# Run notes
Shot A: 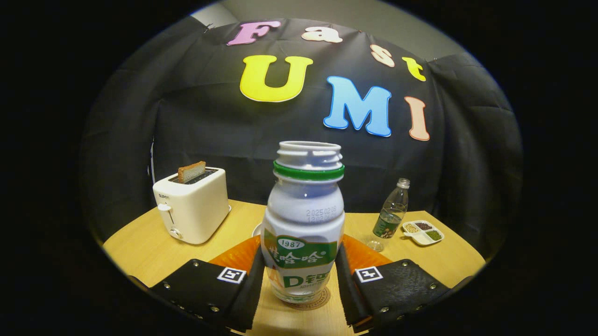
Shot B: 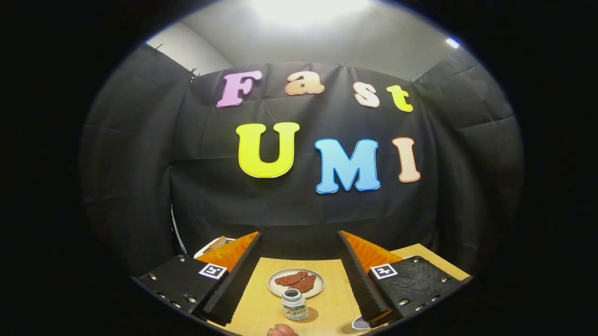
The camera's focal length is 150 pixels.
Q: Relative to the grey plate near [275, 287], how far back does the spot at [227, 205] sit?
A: ~27.8 centimeters
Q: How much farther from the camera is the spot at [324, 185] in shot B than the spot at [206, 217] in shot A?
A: 41.3 centimeters
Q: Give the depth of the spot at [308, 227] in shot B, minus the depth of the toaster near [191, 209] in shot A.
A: 43.8 centimeters
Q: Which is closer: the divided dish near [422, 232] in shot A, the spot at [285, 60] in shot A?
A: the divided dish near [422, 232] in shot A
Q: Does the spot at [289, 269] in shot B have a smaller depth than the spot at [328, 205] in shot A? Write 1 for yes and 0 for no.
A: 0
